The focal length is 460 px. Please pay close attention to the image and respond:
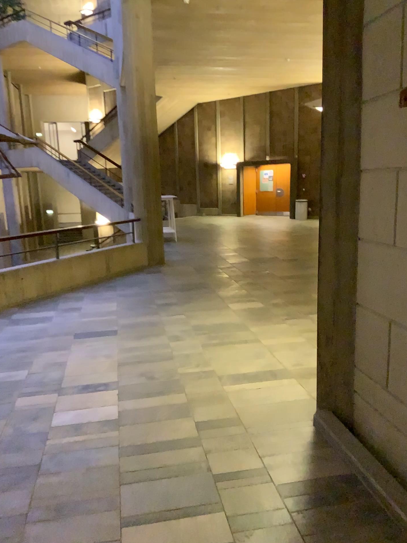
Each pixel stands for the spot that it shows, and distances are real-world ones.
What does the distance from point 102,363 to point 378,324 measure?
245cm

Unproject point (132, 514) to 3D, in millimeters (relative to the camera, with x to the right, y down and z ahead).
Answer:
(-346, 1186, 2255)

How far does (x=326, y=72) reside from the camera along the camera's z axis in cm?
268

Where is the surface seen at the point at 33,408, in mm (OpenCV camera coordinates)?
(-1224, 988, 3315)

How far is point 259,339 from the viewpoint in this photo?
14.9 ft

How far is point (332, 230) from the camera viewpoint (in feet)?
9.36

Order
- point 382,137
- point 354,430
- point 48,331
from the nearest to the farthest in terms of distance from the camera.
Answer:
point 382,137 < point 354,430 < point 48,331

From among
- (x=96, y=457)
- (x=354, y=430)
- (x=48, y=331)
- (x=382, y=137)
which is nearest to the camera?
(x=382, y=137)

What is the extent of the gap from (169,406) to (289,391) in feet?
2.99

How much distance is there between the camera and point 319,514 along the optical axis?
87.2 inches

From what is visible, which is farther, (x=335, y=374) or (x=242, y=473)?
(x=335, y=374)

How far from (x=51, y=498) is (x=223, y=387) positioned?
5.08 ft

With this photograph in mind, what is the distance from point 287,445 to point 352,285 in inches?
41.2

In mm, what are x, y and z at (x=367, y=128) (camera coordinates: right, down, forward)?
(914, -797, 2543)

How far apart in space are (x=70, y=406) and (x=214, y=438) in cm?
113

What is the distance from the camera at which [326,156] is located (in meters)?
2.77

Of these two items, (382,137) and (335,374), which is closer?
(382,137)

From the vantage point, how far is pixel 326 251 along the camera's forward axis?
115 inches

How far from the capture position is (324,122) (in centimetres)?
270

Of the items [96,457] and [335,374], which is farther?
[335,374]

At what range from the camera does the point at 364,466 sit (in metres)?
2.45

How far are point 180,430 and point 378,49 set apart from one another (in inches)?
98.5

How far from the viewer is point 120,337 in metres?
4.74
